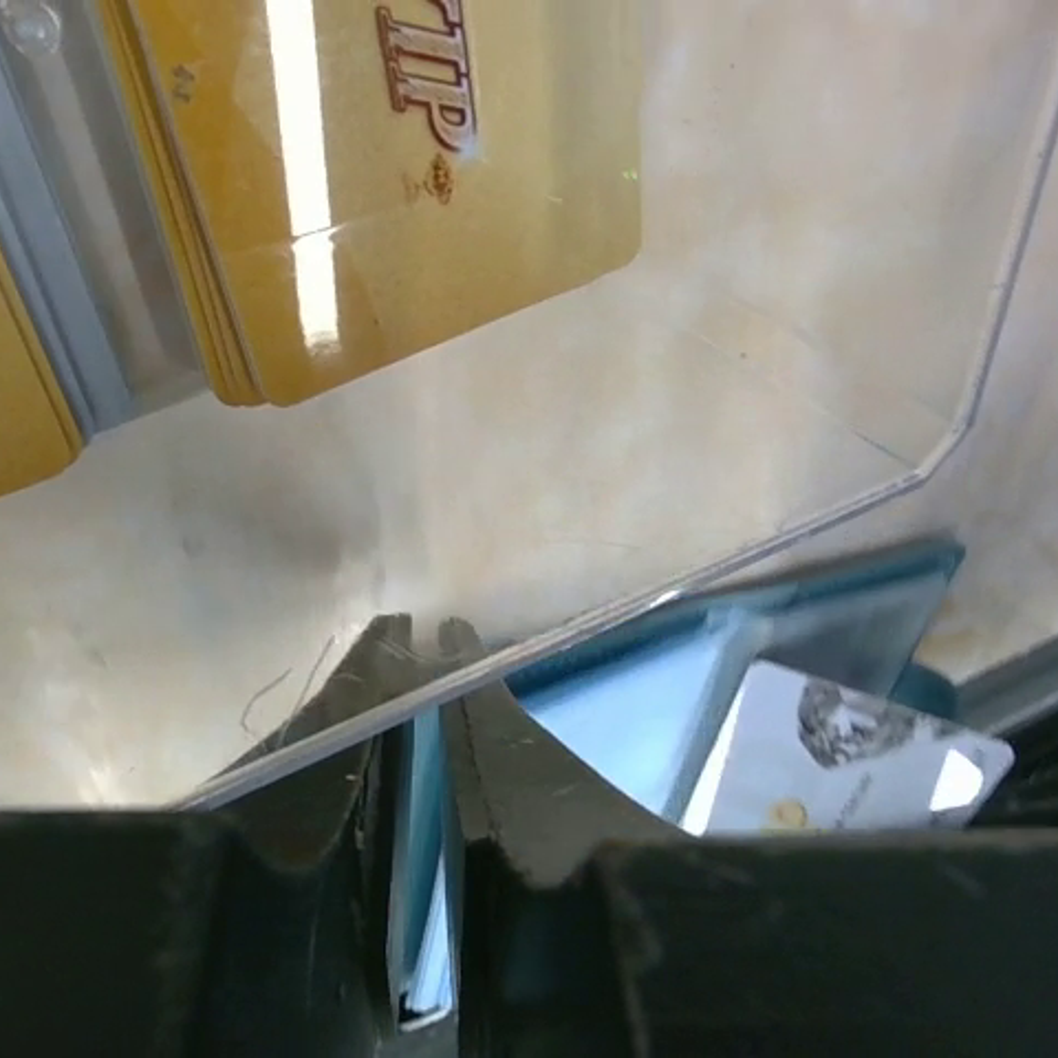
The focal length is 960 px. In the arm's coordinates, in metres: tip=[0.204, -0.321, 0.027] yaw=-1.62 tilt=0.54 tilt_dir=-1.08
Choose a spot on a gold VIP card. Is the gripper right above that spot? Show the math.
Gold VIP card: pixel (386, 144)
Where the gripper would land: (376, 597)
Error right in the image ≈ -0.004 m
Error up in the image ≈ 0.076 m
Image right, in the arm's axes = (cos(yaw), sin(yaw)) = (cos(-1.62), sin(-1.62)) = (-0.049, -0.999)
Image up, in the arm's axes = (-sin(yaw), cos(yaw)) = (0.999, -0.049)
Move = error right × image right + error up × image up = -0.004 × (-0.049, -0.999) + 0.076 × (0.999, -0.049) = (0.076, 0.000) m
New position = tip + move = (0.204, -0.321) + (0.076, 0.000) = (0.280, -0.321) m
Length of the move = √(0.076² + 0.000²) = 0.076 m
Lined up (within 0.02 m)? 0.076 ≥ 0.02, so no
